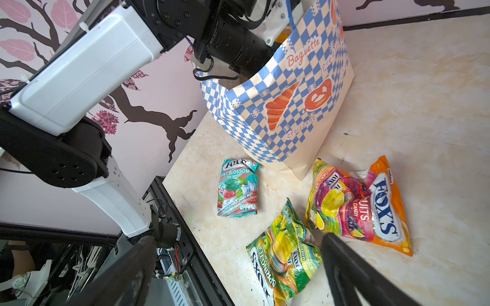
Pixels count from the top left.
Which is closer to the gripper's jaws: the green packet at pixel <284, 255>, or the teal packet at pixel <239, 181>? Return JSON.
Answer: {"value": "green packet"}
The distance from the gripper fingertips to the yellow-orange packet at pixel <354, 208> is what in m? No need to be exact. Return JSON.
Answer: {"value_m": 0.25}
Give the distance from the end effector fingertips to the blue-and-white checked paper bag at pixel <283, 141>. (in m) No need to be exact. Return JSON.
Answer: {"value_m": 0.22}
